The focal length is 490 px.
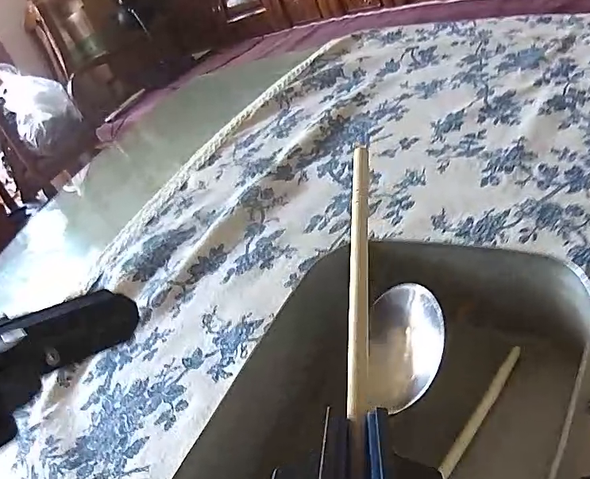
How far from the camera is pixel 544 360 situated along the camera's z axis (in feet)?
0.600

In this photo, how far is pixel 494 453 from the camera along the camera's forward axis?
0.543ft

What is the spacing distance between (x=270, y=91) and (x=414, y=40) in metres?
0.194

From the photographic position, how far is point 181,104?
2.655 feet

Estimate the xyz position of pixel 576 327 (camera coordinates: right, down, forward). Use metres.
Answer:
(0.108, 0.032, 0.164)

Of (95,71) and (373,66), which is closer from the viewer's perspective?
(373,66)

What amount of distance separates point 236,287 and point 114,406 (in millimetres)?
113

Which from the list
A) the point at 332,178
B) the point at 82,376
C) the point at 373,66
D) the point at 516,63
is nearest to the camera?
the point at 82,376

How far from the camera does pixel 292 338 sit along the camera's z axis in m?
0.206

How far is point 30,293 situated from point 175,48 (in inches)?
59.95

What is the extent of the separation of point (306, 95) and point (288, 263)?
0.294 metres

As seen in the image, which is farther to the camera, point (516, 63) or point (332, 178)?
point (516, 63)

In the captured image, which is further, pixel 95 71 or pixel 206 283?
pixel 95 71

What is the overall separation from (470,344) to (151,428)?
18.3 cm

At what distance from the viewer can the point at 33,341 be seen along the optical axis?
0.131 meters

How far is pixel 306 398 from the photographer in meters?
0.213

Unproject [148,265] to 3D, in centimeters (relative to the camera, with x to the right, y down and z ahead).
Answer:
(-12.4, 2.0, 40.0)

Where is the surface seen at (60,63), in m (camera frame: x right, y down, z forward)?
(-0.942, -0.717, 1.709)

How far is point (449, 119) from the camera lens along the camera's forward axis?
1.245 feet

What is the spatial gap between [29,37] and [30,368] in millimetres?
2239

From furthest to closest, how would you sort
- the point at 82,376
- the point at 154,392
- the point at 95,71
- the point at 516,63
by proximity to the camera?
the point at 95,71, the point at 516,63, the point at 82,376, the point at 154,392

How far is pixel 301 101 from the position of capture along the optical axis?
1.775 ft

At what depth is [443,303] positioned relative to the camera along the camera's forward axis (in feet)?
0.683
